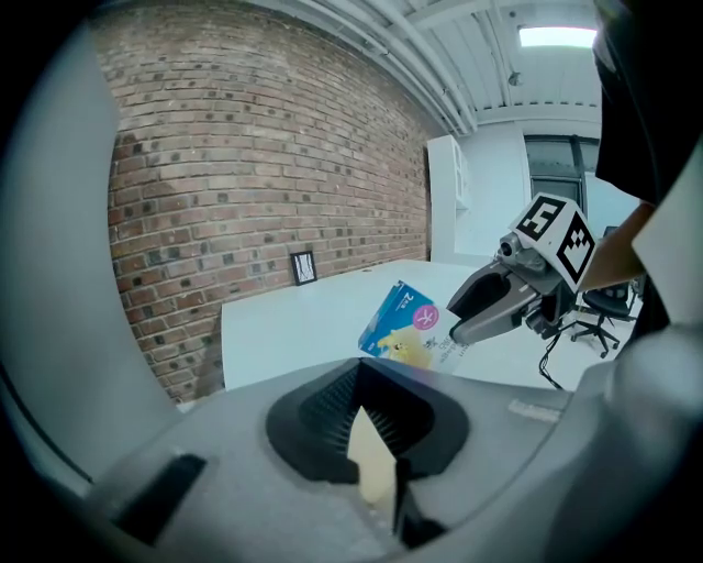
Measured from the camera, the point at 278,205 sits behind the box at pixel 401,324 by 0.484 metres.
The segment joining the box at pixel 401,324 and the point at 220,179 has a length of 0.766 metres.
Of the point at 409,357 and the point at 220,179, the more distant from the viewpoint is the point at 220,179.
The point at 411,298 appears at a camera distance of 0.164 metres.
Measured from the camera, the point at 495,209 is 1.819 metres away.
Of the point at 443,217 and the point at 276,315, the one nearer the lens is the point at 276,315.
